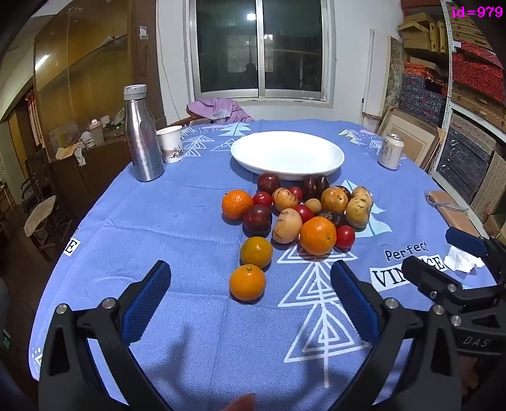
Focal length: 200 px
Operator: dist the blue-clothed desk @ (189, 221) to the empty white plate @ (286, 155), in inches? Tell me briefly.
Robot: Estimated: 11.3in.
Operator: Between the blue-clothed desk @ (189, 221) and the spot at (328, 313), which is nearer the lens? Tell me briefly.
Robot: The spot at (328, 313).
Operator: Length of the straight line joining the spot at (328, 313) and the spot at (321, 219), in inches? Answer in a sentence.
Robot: I get 4.4in.
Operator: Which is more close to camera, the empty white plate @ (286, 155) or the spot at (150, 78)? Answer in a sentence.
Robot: The empty white plate @ (286, 155) sits closer.
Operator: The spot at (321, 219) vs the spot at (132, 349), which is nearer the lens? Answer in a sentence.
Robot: That would be the spot at (132, 349).
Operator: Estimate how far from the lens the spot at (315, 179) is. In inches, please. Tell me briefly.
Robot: 12.0in from the camera.
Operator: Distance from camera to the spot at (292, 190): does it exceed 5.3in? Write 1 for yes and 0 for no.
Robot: 1
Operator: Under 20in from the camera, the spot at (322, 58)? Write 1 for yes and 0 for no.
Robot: 0
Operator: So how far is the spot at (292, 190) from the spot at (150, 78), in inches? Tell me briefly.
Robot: 54.8in or so.
